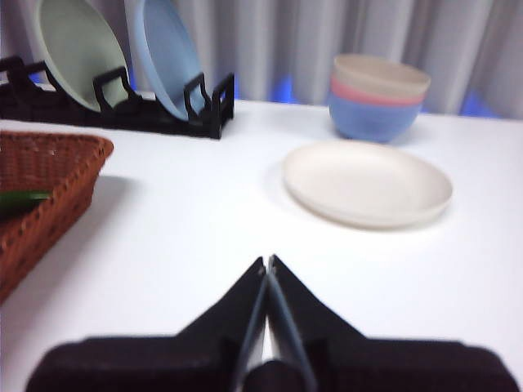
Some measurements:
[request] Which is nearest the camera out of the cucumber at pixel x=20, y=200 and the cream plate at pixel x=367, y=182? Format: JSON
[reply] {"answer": "cucumber"}
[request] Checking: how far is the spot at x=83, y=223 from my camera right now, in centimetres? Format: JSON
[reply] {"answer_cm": 37.7}
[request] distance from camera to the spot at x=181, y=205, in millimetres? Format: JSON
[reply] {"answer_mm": 417}
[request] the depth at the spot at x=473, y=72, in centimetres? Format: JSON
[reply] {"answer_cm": 72.0}
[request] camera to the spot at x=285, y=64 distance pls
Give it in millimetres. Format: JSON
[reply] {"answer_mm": 764}
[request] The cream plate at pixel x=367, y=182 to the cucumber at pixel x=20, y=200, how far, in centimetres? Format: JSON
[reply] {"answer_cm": 38.5}
